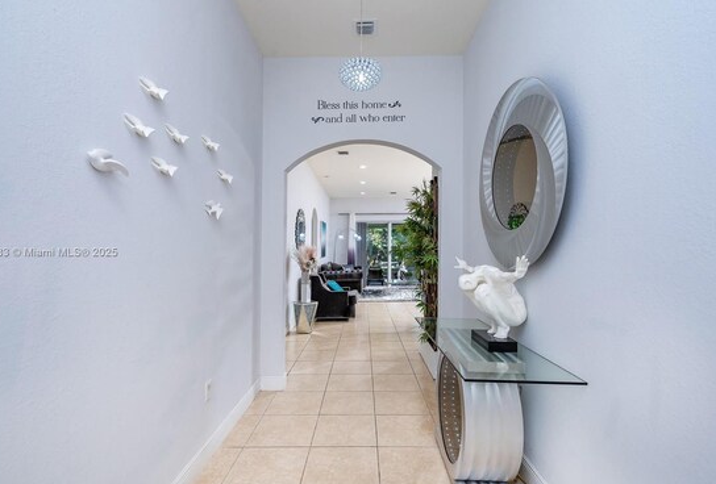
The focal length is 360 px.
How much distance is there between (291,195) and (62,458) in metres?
5.67

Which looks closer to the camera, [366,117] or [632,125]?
[632,125]

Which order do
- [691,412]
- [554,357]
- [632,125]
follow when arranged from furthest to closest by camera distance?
[554,357], [632,125], [691,412]

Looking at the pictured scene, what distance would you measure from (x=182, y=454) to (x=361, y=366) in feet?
8.20

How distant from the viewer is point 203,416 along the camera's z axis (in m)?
2.24

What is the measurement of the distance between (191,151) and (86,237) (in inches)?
38.7

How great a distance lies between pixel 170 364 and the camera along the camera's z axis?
72.6 inches

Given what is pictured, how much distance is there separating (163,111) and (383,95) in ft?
7.39

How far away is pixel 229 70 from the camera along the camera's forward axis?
2.77m

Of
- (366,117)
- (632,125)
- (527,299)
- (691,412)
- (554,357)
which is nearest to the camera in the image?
(691,412)

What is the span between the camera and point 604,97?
55.8 inches

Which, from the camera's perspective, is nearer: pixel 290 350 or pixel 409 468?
pixel 409 468

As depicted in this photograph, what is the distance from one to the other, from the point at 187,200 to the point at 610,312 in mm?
2165

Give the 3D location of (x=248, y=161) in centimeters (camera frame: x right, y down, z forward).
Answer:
(-95, -70, 316)

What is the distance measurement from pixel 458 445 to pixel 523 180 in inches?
63.4

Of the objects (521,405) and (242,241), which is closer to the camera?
(521,405)

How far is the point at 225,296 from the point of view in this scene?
2.64m

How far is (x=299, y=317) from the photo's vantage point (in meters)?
6.04

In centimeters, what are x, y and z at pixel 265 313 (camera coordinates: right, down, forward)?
(-91, 71, 351)

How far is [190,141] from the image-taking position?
7.05 ft

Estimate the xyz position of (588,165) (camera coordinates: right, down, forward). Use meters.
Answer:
(0.99, -0.33, 1.50)

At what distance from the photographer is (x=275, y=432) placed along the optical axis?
2680mm

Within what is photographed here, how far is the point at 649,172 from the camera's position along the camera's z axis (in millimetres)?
1162
